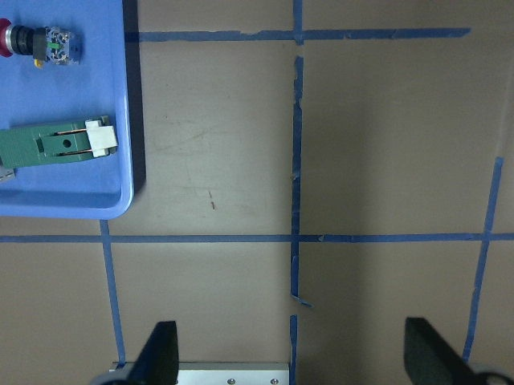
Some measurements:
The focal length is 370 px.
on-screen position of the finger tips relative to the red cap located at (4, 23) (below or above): Below.
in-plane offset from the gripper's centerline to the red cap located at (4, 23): Left: 0.28 m, up: 0.21 m.
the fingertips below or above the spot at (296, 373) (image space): Above.
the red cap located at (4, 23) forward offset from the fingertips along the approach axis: 0.25 m.
